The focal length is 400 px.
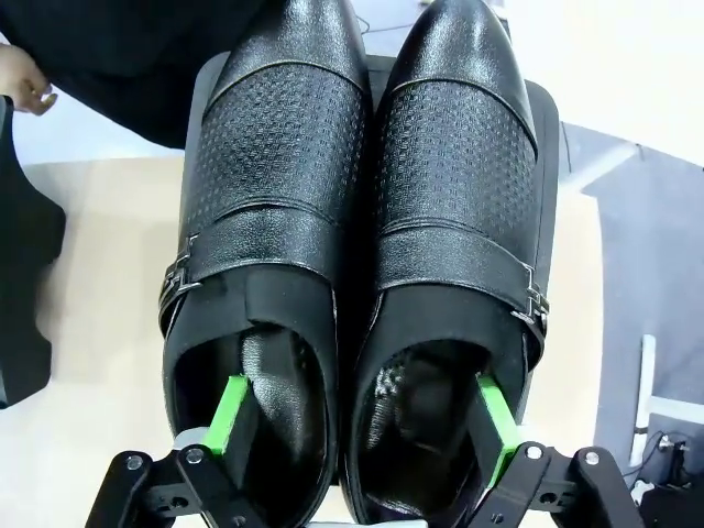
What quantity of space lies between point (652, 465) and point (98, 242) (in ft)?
5.335

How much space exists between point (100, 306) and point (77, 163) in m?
0.144

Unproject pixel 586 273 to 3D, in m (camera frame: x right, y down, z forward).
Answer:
(0.200, 0.001, 0.301)

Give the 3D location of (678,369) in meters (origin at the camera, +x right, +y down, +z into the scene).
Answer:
(1.153, 0.345, 1.049)

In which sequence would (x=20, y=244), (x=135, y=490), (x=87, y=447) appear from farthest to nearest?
(x=87, y=447) > (x=20, y=244) > (x=135, y=490)

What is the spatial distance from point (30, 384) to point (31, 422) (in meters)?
0.065

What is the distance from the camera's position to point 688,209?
112.4 centimetres

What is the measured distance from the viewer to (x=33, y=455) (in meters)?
0.271

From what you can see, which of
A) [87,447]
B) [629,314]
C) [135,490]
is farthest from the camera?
[629,314]

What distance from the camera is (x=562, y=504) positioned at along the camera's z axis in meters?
0.083

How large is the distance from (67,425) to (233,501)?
0.318 metres

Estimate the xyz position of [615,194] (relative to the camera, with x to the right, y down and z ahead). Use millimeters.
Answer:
(876, -259, 1117)

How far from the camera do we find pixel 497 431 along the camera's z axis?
0.099 m

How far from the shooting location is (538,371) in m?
0.288

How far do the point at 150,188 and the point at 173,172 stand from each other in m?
0.025

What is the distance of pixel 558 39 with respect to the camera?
33.6 cm

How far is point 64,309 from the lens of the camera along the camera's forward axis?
291mm

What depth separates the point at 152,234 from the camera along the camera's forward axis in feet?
0.985

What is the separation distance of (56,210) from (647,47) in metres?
0.679

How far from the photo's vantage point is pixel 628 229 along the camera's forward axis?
1.103 metres

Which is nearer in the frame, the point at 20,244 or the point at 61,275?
the point at 20,244

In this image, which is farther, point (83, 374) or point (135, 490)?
point (83, 374)

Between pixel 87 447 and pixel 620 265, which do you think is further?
pixel 620 265
